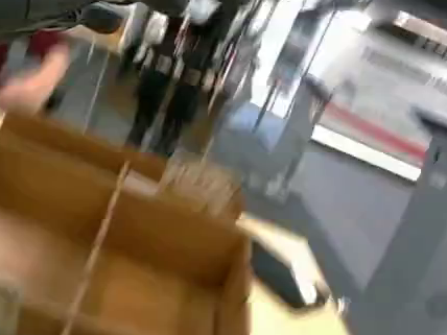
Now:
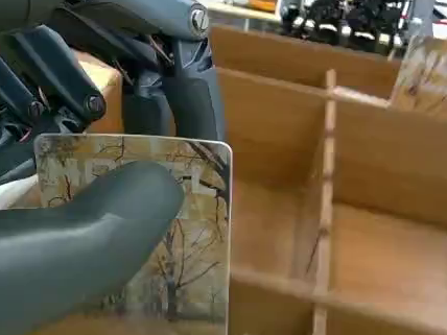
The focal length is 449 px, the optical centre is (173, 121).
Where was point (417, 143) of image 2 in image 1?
[167, 222]
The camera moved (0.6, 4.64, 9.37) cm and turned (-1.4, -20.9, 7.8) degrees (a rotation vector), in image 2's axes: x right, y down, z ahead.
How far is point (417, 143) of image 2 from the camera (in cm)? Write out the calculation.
Match in image 1: (167, 222)
Lens distortion: small
With the camera's turn undone = (167, 222) rotated by (1.4, 20.9, -7.8) degrees = (351, 205)
Disparity in x = 351 - 417 = -66 px
Pixels from centre = 351 - 173 = 178 px
Depth = (focal length · move right - pixels from centre · move ahead) / disparity = (449 · 0.6 - 178 · 9.37) / (-66) = (269.4 - 1667.86) / (-66) = -1398.46 / (-66) = 21.2 cm
